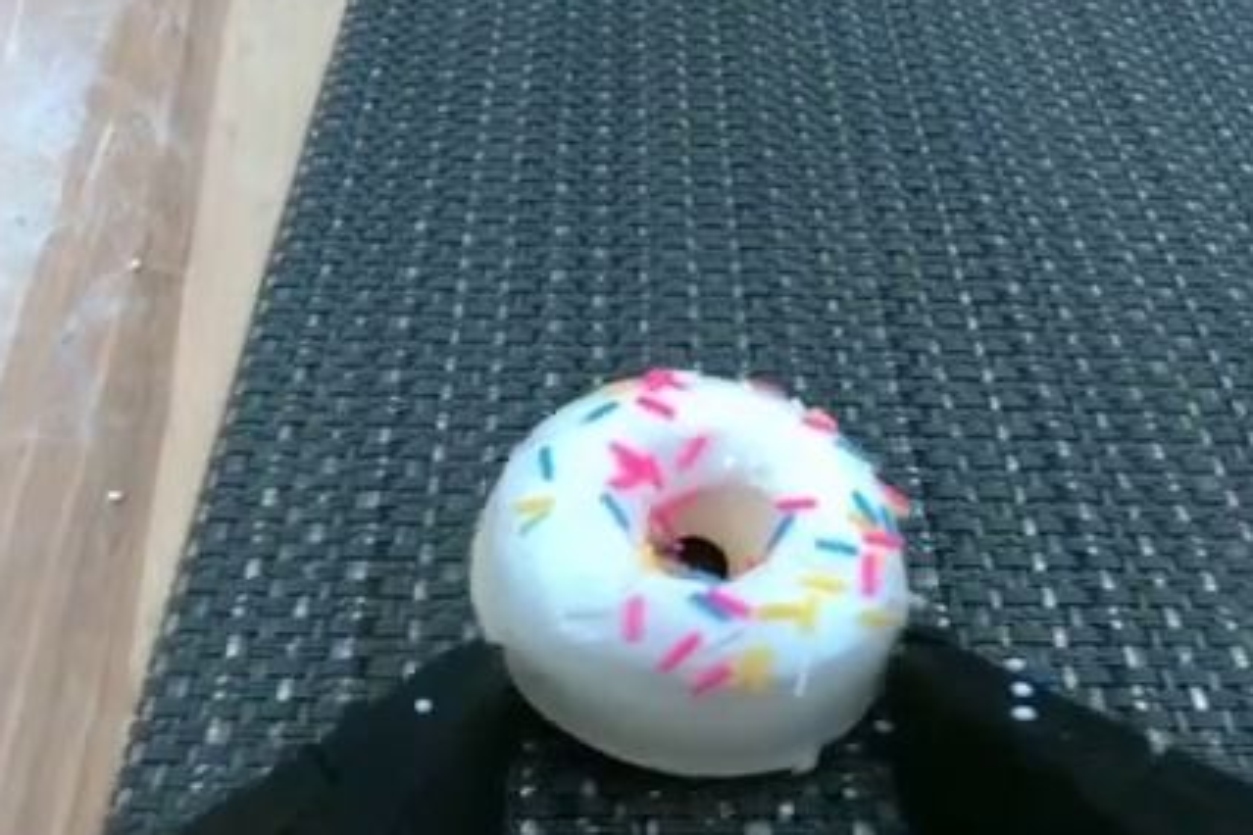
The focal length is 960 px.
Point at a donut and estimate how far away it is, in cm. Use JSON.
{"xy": [692, 586], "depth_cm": 9.6}
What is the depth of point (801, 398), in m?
0.14
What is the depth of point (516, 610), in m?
0.10
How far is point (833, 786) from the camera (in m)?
0.10
